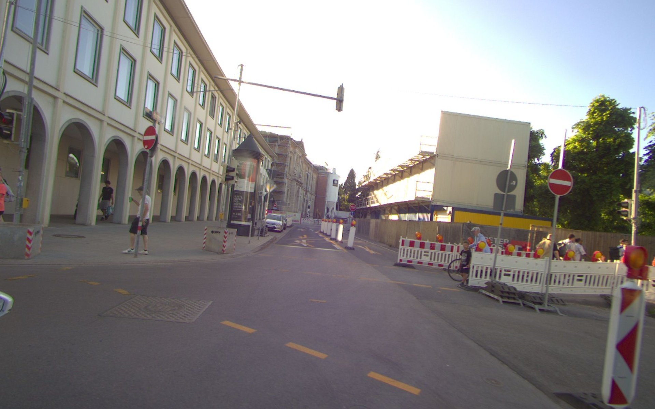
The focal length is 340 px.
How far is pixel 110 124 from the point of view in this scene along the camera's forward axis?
1397 cm

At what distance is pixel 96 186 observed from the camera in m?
13.4

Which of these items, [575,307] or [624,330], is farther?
[575,307]

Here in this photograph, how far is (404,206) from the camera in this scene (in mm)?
27226

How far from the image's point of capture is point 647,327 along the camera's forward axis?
9.85 feet

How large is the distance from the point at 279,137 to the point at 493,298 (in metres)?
72.7

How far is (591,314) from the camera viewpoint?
7952mm

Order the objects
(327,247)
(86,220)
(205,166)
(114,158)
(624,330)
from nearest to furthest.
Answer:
(624,330) → (86,220) → (327,247) → (114,158) → (205,166)

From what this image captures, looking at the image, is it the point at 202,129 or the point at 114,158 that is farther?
the point at 202,129

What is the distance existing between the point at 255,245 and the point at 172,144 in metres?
11.1

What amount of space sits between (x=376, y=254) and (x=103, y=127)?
13.0m

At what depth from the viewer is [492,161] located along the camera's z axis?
70.6ft

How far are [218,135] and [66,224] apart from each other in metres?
19.2

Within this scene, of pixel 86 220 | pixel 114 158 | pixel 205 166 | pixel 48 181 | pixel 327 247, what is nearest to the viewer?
pixel 48 181

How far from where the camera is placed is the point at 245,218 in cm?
1779

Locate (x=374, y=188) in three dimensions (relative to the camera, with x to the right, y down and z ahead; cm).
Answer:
(545, -290, 3999)

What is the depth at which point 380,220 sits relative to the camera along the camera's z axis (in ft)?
98.3

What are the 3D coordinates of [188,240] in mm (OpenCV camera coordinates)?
(-5185, 964, 12412)

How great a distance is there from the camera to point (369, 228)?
115ft

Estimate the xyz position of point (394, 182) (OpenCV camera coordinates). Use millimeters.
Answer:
(6025, -2781, 31062)

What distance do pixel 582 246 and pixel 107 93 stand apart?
19272 mm

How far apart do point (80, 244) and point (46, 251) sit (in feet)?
4.22

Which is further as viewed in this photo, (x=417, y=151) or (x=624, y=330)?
(x=417, y=151)
